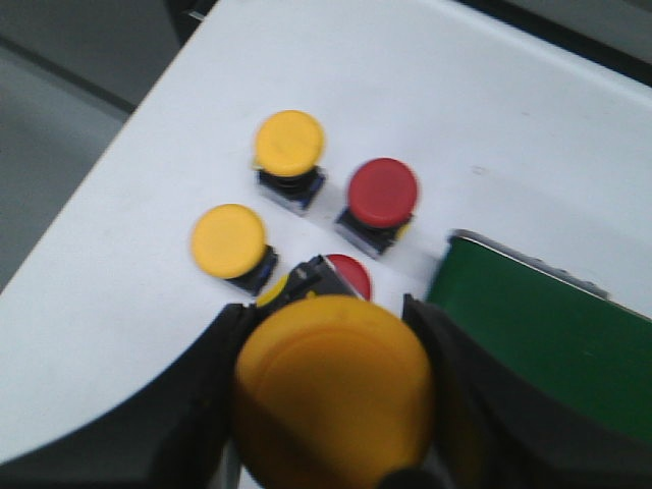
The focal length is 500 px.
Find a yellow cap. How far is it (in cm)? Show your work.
Pixel: (290, 137)
Endpoints: (256, 143), (323, 143)
Span in the image = 323 - 256 = 67 px
Real span ≈ 3.6 cm
Depth = focal length × real span / span in the image = 500 × 3.6 / 67 = 26.9 cm
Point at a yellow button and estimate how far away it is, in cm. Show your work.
Pixel: (227, 245)
Endpoints: (228, 204), (228, 278)
Span in the image = 278 - 204 = 74 px
Real span ≈ 3.8 cm
Depth = focal length × real span / span in the image = 500 × 3.8 / 74 = 25.7 cm
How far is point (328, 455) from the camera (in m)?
0.090
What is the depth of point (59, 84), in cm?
120.9
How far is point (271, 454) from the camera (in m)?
0.091
